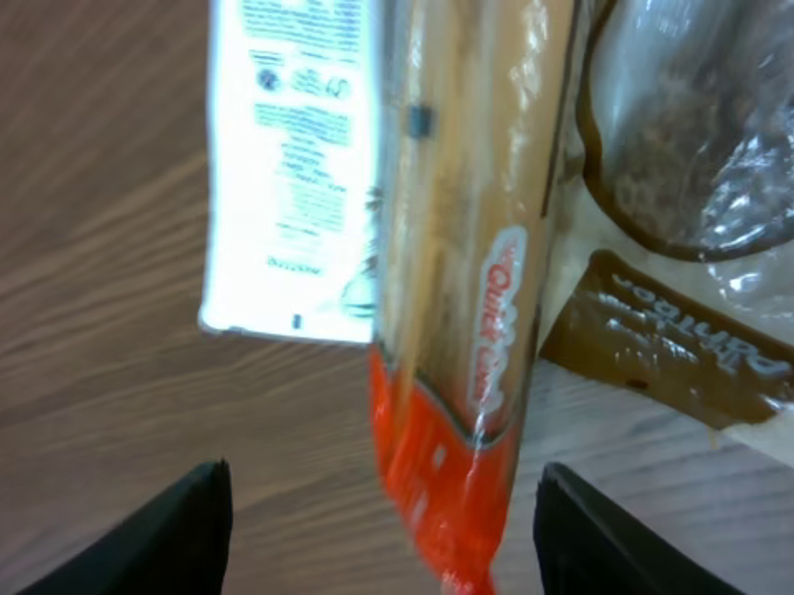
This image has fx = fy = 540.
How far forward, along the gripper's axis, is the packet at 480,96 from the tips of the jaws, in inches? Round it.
The packet at 480,96 is 2 inches ahead.
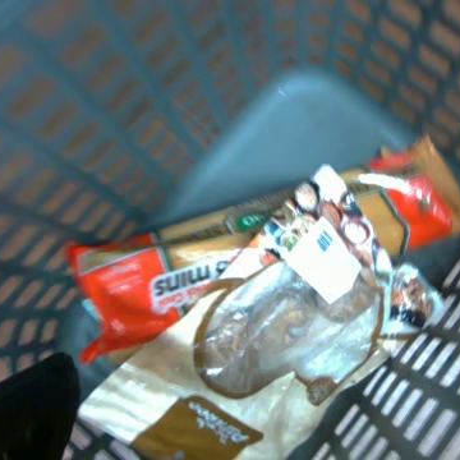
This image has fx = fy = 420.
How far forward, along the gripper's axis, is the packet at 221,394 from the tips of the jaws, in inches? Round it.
The packet at 221,394 is 5 inches ahead.
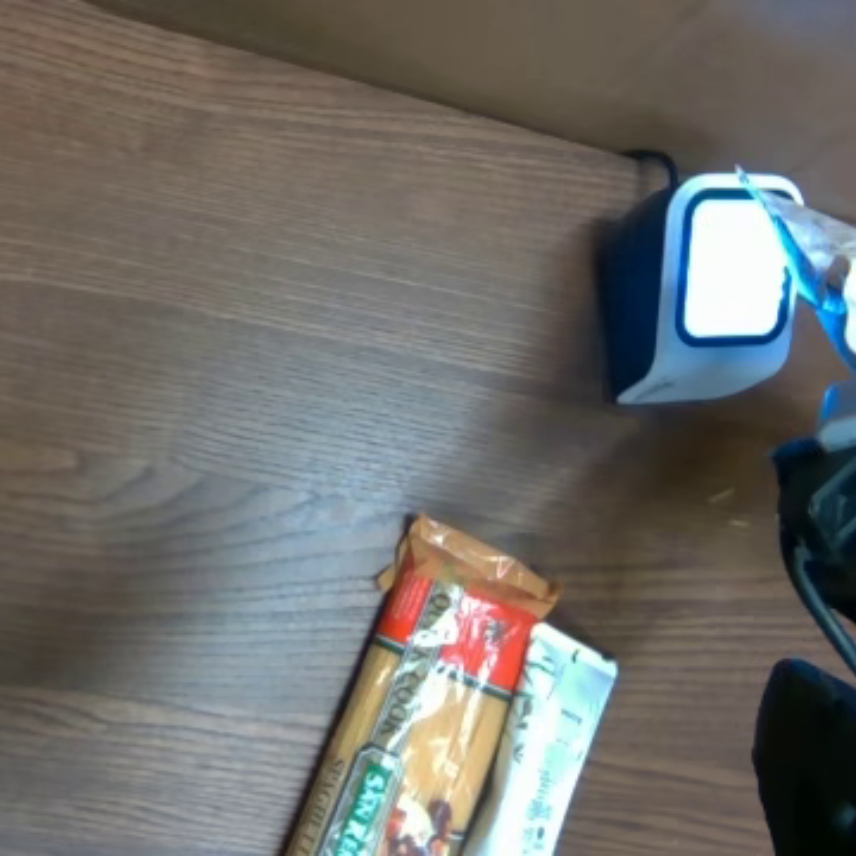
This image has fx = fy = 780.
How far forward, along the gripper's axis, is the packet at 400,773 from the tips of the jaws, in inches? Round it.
The packet at 400,773 is 8 inches ahead.
